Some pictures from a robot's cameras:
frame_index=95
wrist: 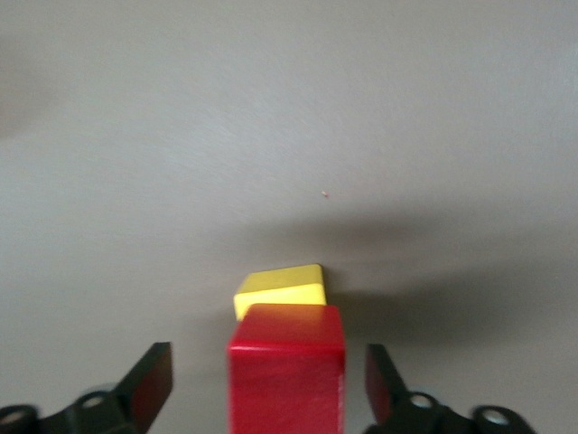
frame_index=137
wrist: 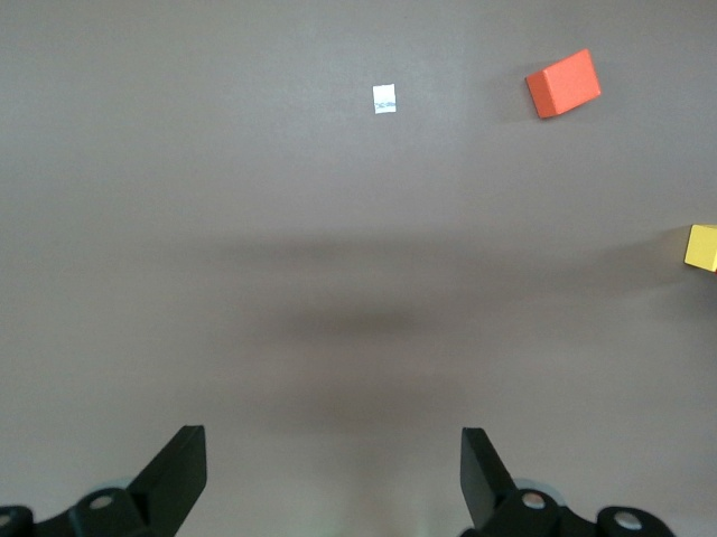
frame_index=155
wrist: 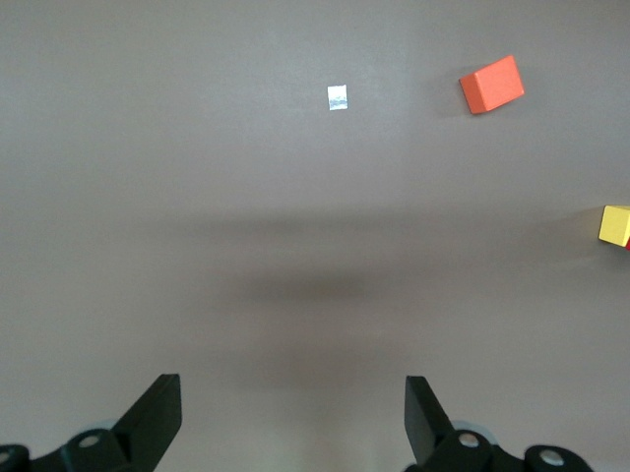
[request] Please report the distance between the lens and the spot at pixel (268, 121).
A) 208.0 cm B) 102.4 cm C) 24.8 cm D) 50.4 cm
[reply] D
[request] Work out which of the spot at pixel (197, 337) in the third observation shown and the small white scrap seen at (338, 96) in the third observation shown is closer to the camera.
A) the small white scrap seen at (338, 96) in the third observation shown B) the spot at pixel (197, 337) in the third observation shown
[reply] A
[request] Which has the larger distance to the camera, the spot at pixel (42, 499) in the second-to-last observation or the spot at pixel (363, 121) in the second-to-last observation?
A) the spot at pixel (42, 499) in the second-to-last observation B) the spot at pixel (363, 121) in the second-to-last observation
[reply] A
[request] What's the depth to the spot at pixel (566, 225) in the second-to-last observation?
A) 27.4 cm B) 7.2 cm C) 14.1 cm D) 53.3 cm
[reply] D
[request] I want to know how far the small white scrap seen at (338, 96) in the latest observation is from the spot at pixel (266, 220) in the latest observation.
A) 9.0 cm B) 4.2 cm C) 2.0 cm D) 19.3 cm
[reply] D
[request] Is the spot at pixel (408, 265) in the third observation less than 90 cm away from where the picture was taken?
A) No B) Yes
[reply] B
